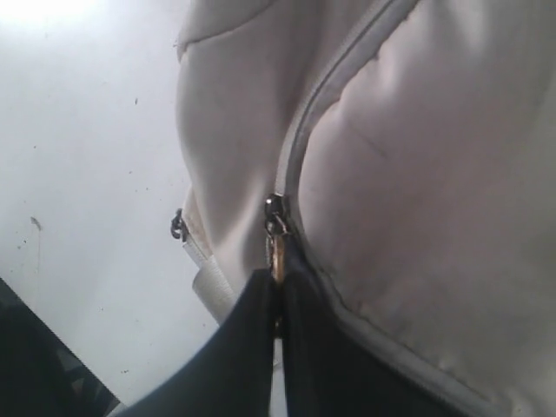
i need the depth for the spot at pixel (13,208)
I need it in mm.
about 402 millimetres
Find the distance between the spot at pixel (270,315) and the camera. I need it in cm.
about 9.5 centimetres
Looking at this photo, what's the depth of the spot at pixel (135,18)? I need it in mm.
about 357 millimetres
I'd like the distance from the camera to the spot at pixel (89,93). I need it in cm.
about 37.2 centimetres
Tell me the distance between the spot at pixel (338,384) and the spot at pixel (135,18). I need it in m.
about 0.360 metres
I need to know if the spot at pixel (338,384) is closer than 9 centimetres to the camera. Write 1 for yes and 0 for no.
1
